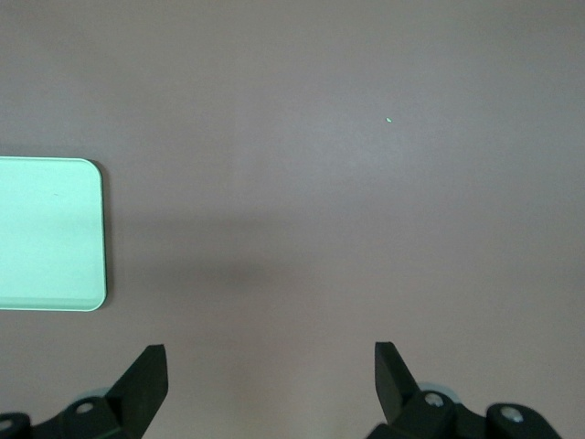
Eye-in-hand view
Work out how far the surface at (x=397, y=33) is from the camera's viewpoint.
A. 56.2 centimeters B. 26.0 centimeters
A
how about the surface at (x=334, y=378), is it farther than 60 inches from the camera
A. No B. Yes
A
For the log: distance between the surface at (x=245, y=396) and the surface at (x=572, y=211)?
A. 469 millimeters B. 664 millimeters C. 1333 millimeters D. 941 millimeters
B
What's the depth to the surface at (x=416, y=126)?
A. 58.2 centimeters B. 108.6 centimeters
A
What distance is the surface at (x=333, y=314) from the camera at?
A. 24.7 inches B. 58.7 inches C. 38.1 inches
A
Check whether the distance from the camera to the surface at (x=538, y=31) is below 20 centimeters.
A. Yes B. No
B
